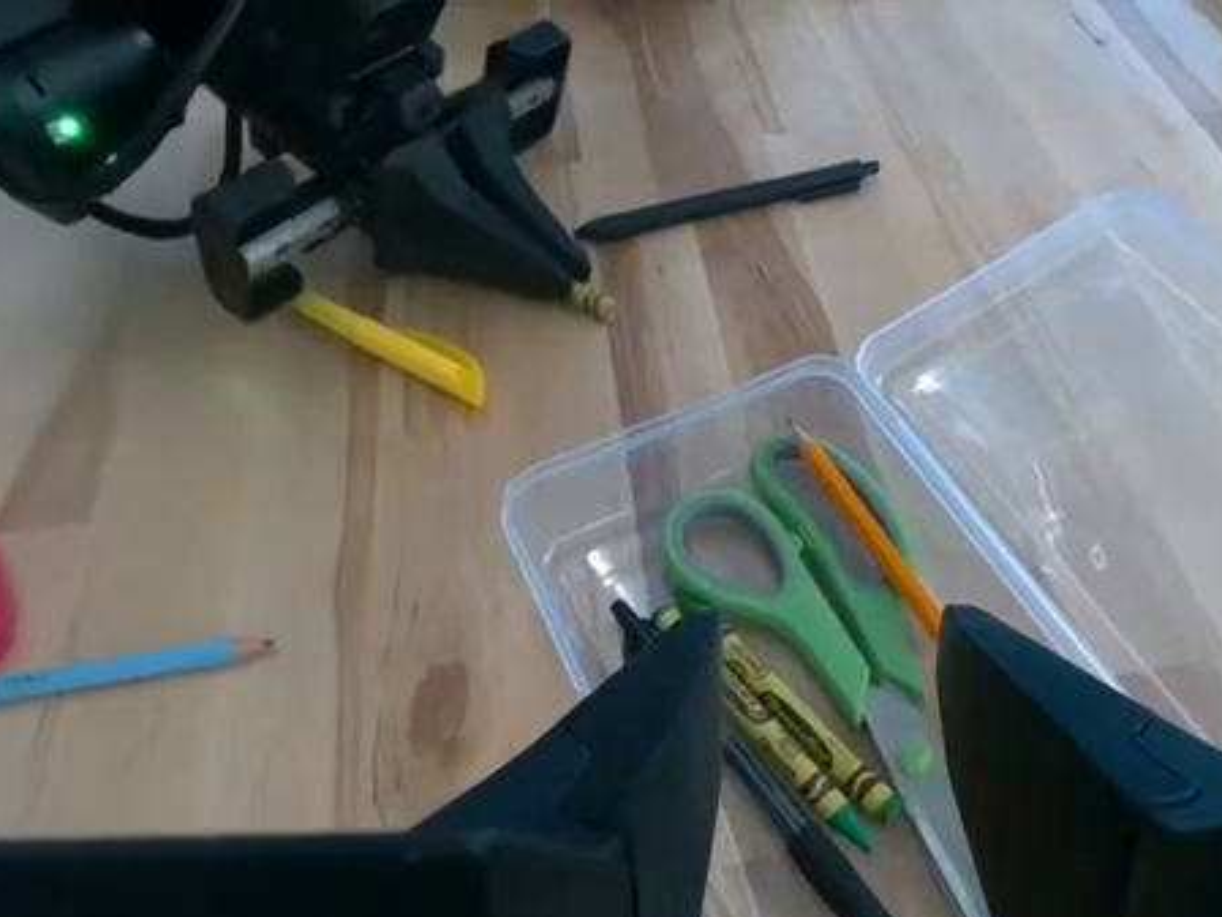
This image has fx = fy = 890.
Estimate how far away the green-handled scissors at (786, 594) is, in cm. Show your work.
Physical size ≈ 8.8 cm
Edge pixels: (717, 490), (864, 712)
Size in the image = √((864 - 717)² + (712 - 490)²) = 266 px
Depth = focal length · physical size / size in the image = 890 · 8.8 / 266 = 29.4 cm
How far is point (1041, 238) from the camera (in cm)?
39.7
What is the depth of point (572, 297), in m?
0.361
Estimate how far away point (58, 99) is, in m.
0.267
